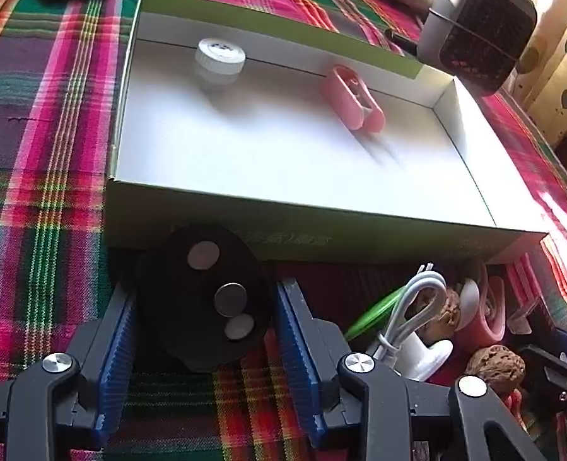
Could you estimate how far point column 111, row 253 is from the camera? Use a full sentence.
The camera sees point column 111, row 253 at a depth of 128 mm.
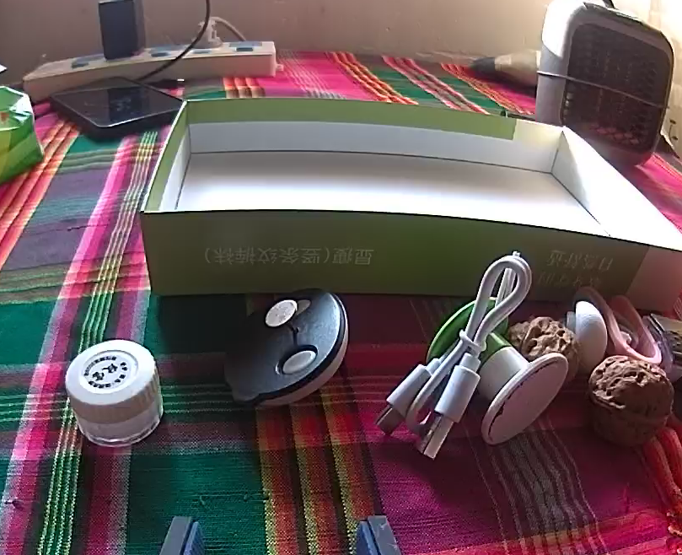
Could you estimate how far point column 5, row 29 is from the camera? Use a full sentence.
The camera sees point column 5, row 29 at a depth of 509 mm.
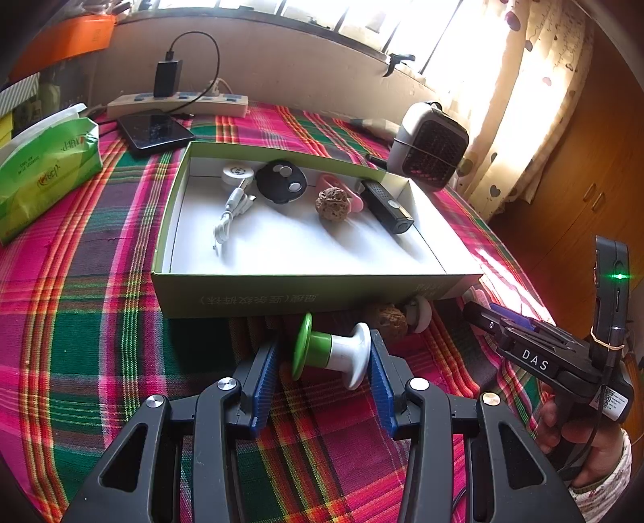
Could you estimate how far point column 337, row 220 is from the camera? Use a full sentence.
The camera sees point column 337, row 220 at a depth of 204 mm.
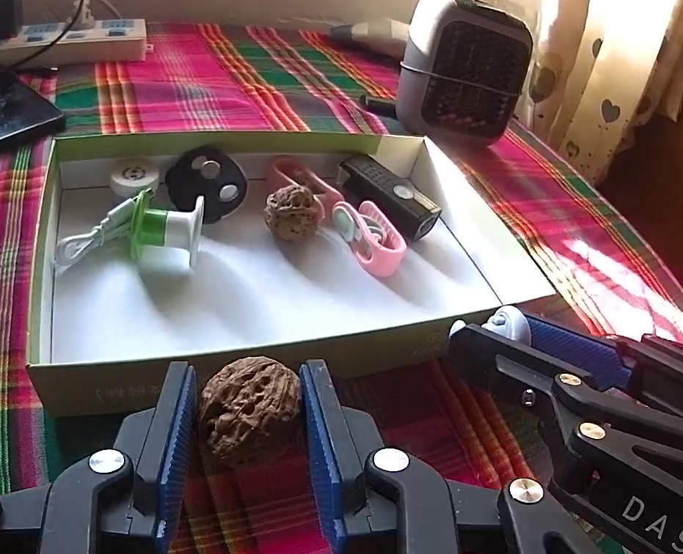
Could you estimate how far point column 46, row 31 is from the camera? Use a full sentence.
The camera sees point column 46, row 31 at a depth of 328 mm.
